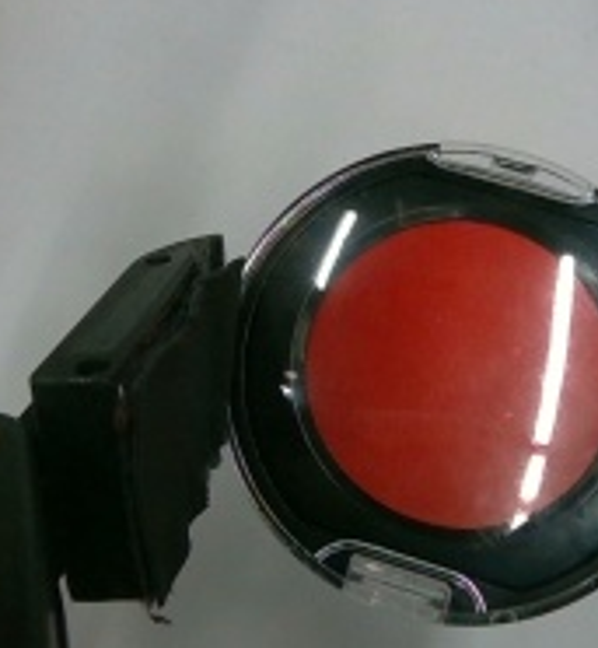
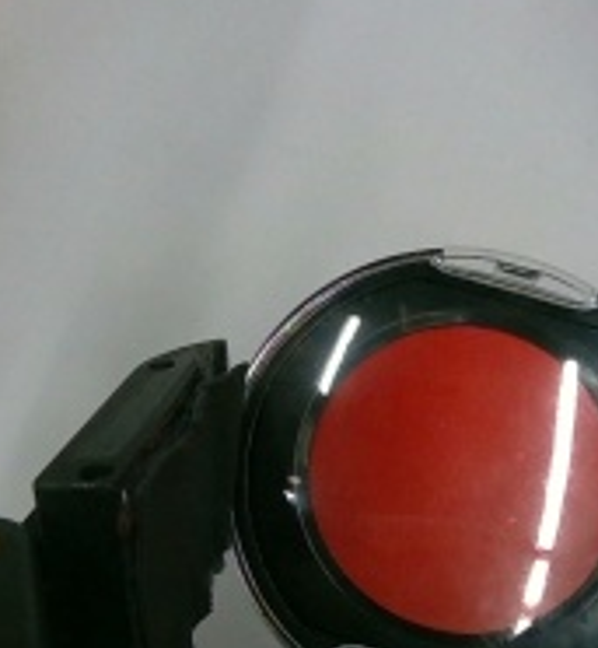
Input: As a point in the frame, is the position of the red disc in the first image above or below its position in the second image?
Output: above
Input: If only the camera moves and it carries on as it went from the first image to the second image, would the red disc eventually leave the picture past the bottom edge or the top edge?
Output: the bottom edge
